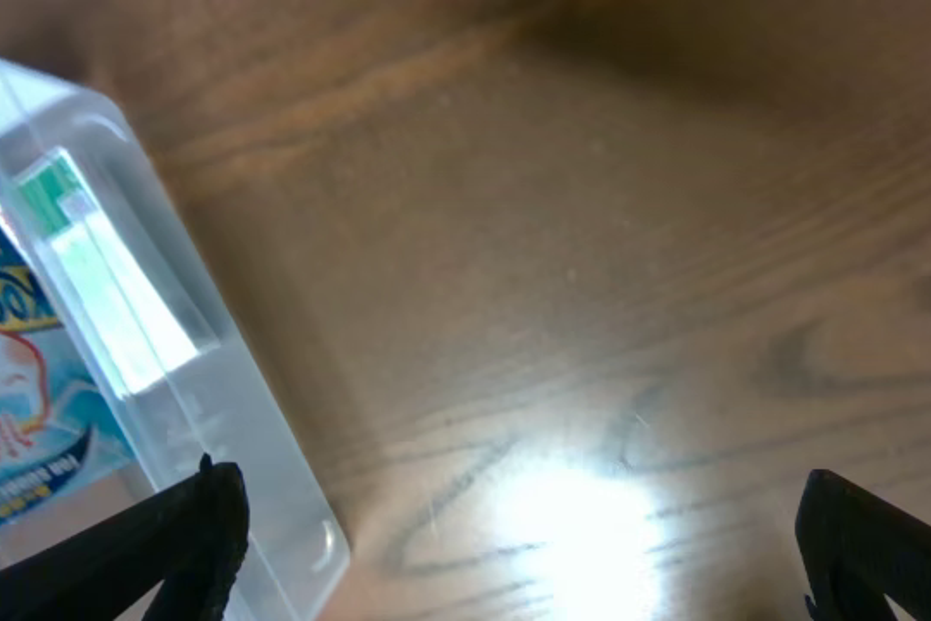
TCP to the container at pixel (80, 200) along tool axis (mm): 198
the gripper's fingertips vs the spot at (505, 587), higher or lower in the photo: higher
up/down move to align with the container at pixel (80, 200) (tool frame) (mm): 6 up
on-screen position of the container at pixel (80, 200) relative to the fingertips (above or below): above
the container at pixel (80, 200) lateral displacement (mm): 219 left
